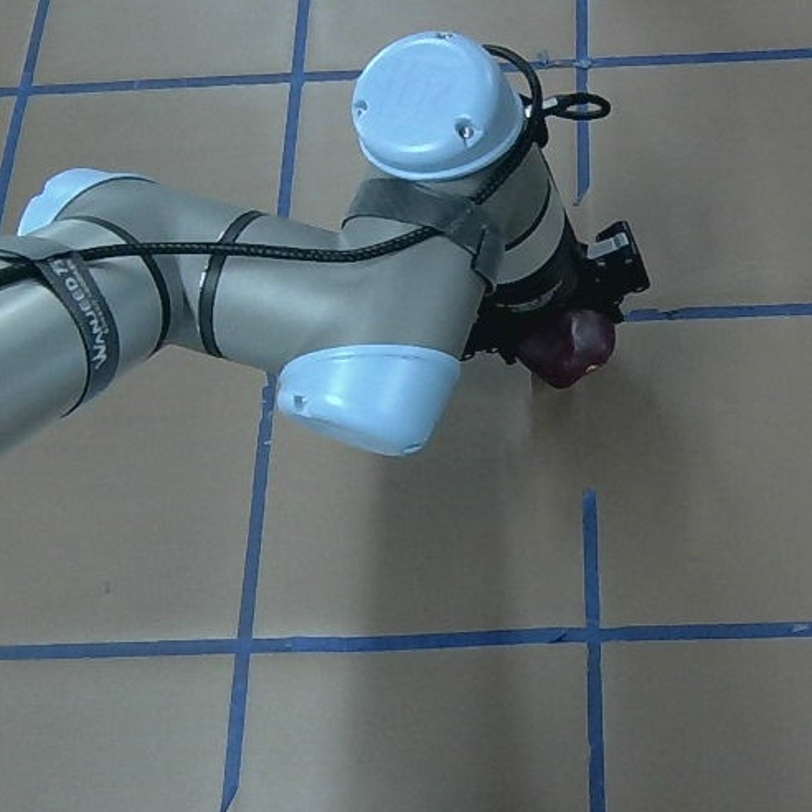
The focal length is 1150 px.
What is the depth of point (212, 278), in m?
0.535
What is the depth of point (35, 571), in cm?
82.7
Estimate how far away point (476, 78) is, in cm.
53.1
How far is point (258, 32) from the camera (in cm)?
102.3
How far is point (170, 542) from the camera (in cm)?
83.0
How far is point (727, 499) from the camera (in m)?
0.821
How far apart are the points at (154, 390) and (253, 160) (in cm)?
21.2
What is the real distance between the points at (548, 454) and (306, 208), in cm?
29.4
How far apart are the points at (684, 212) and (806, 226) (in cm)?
9.6
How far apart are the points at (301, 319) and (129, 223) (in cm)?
8.9
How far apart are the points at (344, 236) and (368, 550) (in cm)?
34.3
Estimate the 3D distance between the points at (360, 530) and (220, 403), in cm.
15.1
